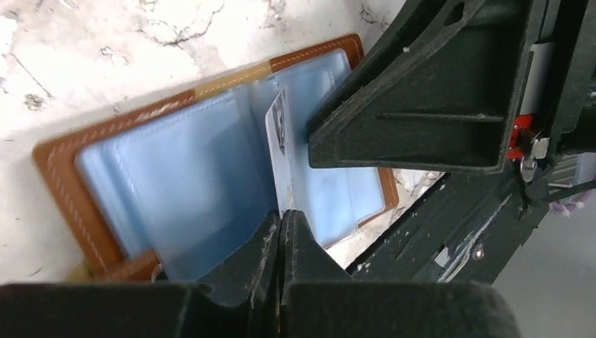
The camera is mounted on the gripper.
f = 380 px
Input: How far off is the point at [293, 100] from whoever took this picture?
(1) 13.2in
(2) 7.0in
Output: 2
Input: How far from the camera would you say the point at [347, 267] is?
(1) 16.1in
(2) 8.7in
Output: 2
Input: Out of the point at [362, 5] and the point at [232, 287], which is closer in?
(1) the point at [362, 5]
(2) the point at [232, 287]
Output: 2
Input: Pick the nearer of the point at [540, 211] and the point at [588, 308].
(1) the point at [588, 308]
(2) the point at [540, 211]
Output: 2
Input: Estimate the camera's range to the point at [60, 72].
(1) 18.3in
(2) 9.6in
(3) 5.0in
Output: 3
